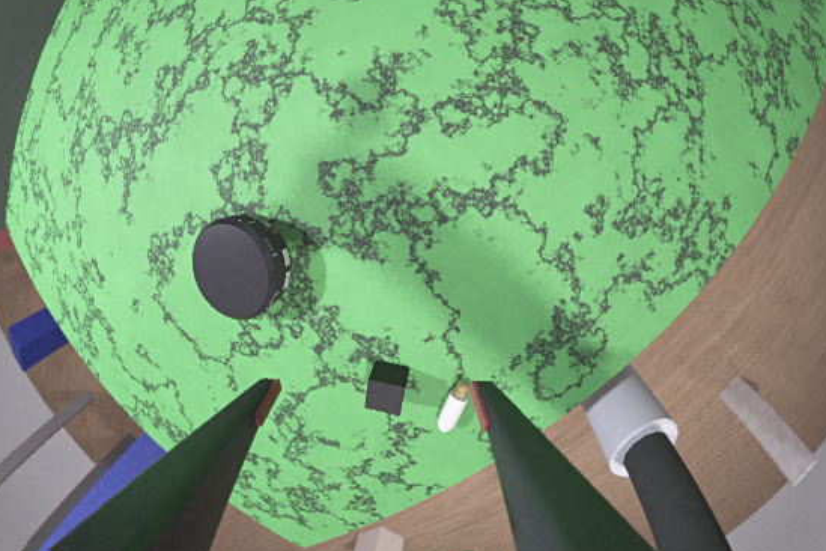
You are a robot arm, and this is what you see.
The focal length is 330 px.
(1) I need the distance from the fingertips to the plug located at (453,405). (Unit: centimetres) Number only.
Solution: 17.2
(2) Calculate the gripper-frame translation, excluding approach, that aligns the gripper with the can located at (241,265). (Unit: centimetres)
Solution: 11.1 left / 1.8 up
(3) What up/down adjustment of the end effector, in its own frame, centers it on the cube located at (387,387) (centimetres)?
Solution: 8.0 down
